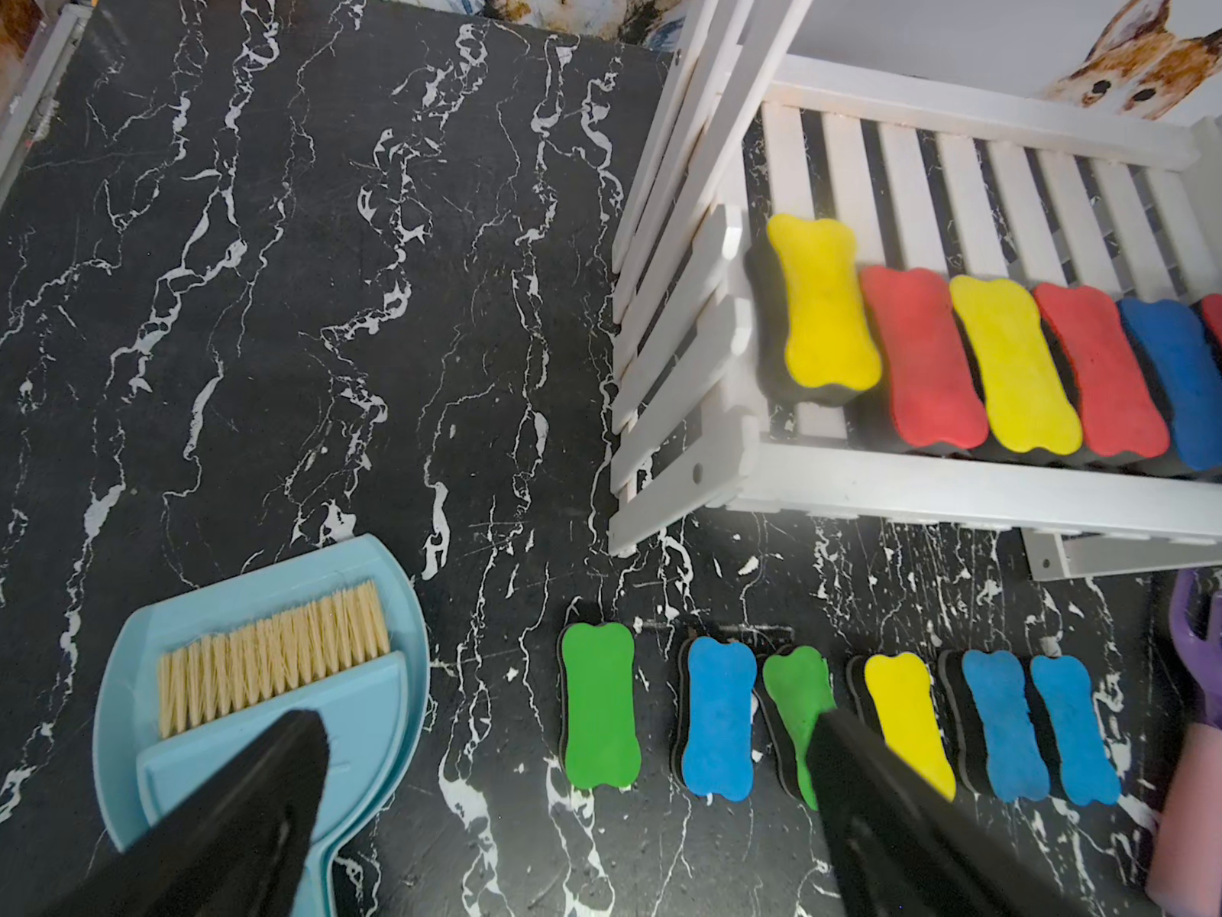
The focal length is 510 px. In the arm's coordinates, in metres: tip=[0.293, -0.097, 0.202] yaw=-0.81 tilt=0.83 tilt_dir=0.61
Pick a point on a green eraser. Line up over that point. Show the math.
Green eraser: pixel (604, 756)
Spot straight below the gripper: (514, 678)
Gap right in the picture ~ 0.045 m
Gap up in the picture ~ -0.033 m
Picture right, in the arm's axes = (cos(yaw), sin(yaw)) = (cos(-0.81), sin(-0.81)) = (0.689, -0.724)
Picture up, in the arm's axes = (-sin(yaw), cos(yaw)) = (0.724, 0.689)
Move = gap right * picture right + gap up * picture up = 0.045 * (0.689, -0.724) + (-0.033) * (0.724, 0.689) = (0.007, -0.055) m
Target = tip + move = (0.293, -0.097) + (0.007, -0.055) = (0.300, -0.152) m
Distance to move = sqrt(0.007**2 + (-0.055)**2) = 0.055 m
Lined up already (within 0.02 m)? 0.055 >= 0.02, so no
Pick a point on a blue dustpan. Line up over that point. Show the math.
Blue dustpan: pixel (370, 701)
Spot straight below the gripper: (514, 678)
Gap right in the picture ~ -0.071 m
Gap up in the picture ~ -0.009 m
Picture right, in the arm's axes = (cos(yaw), sin(yaw)) = (cos(-0.81), sin(-0.81)) = (0.689, -0.724)
Picture up, in the arm's axes = (-sin(yaw), cos(yaw)) = (0.724, 0.689)
Move = gap right * picture right + gap up * picture up = -0.071 * (0.689, -0.724) + (-0.009) * (0.724, 0.689) = (-0.055, 0.045) m
Target = tip + move = (0.293, -0.097) + (-0.055, 0.045) = (0.238, -0.052) m
Distance to move = sqrt((-0.055)**2 + 0.045**2) = 0.071 m
Lined up already (within 0.02 m)? 0.071 >= 0.02, so no
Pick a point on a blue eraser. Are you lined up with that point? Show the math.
Blue eraser: pixel (1057, 673)
Spot straight below the gripper: (514, 678)
Gap right in the picture ~ 0.315 m
Gap up in the picture ~ 0.000 m
Picture right, in the arm's axes = (cos(yaw), sin(yaw)) = (cos(-0.81), sin(-0.81)) = (0.689, -0.724)
Picture up, in the arm's axes = (-sin(yaw), cos(yaw)) = (0.724, 0.689)
Move = gap right * picture right + gap up * picture up = 0.315 * (0.689, -0.724) + 0.000 * (0.724, 0.689) = (0.217, -0.228) m
Target = tip + move = (0.293, -0.097) + (0.217, -0.228) = (0.510, -0.325) m
Distance to move = sqrt(0.217**2 + (-0.228)**2) = 0.315 m
Lined up (within 0.02 m)? 0.315 >= 0.02, so no
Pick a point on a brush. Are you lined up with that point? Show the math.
Brush: pixel (222, 673)
Spot straight below the gripper: (514, 678)
Gap right in the picture ~ -0.142 m
Gap up in the picture ~ 0.004 m
Picture right, in the arm's axes = (cos(yaw), sin(yaw)) = (cos(-0.81), sin(-0.81)) = (0.689, -0.724)
Picture up, in the arm's axes = (-sin(yaw), cos(yaw)) = (0.724, 0.689)
Move = gap right * picture right + gap up * picture up = -0.142 * (0.689, -0.724) + 0.004 * (0.724, 0.689) = (-0.095, 0.106) m
Target = tip + move = (0.293, -0.097) + (-0.095, 0.106) = (0.198, 0.009) m
Distance to move = sqrt((-0.095)**2 + 0.106**2) = 0.142 m
Lined up (within 0.02 m)? 0.142 >= 0.02, so no
